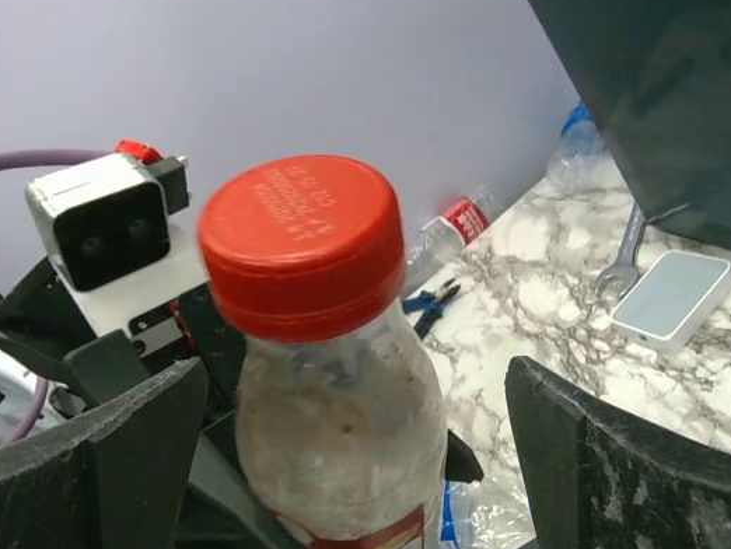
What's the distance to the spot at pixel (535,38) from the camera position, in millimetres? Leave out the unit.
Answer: 811
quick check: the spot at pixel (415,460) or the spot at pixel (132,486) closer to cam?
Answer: spot at pixel (132,486)
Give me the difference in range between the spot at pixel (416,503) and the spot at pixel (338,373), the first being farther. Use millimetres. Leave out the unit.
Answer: 25
